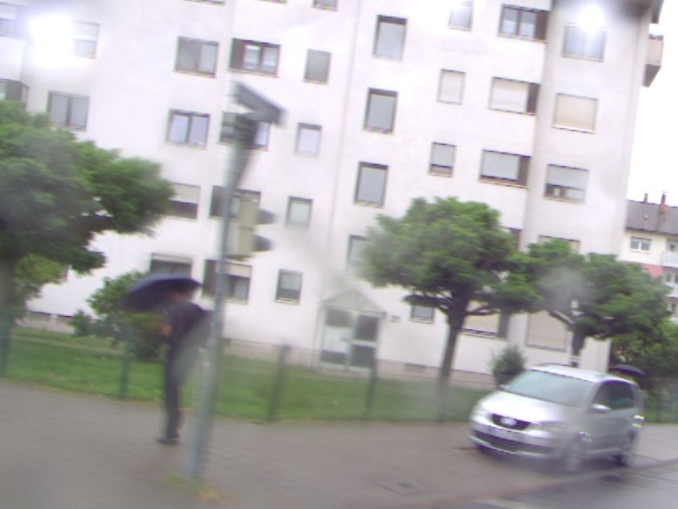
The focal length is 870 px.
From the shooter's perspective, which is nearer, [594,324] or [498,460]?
[498,460]

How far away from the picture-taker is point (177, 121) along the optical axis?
37.0 meters

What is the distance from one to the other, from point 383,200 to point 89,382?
20.1 m

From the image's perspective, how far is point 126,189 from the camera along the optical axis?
1887cm

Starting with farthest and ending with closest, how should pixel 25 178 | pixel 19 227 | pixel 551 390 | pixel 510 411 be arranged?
pixel 19 227 → pixel 25 178 → pixel 551 390 → pixel 510 411

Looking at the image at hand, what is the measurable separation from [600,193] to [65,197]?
21.8 m

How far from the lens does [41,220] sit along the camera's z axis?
693 inches

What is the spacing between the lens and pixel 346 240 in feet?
112

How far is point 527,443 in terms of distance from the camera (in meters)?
13.0

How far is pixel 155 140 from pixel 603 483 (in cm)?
2711

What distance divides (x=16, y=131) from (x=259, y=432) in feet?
25.9

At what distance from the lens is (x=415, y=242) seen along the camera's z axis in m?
20.3

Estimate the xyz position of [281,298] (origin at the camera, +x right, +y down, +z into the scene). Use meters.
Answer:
(-2.07, 1.67, 34.20)

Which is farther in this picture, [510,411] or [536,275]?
[536,275]

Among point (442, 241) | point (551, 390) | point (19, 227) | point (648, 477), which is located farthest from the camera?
point (442, 241)

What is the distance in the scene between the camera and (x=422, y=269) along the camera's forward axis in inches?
785

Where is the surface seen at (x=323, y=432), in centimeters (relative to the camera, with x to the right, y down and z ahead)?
(-23, 263, 1350)

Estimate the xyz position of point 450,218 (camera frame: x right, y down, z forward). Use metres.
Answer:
(2.77, -0.87, 21.47)

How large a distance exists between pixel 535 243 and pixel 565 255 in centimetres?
701

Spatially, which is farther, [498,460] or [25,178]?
[25,178]

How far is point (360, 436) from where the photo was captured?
1354 cm

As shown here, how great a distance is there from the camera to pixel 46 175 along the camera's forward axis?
17442 mm

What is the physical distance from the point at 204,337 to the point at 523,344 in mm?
24206
